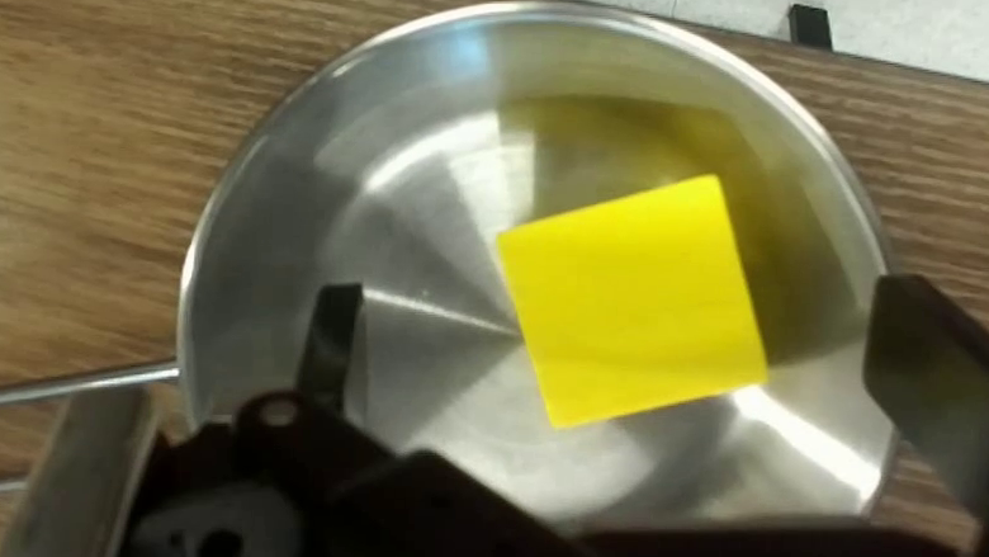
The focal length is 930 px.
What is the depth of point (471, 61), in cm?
17.7
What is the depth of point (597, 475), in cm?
20.1
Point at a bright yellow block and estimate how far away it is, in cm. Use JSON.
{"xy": [627, 282], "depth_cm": 16.9}
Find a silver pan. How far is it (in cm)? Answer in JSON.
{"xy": [514, 111], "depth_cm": 18.6}
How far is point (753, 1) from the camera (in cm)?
86.4
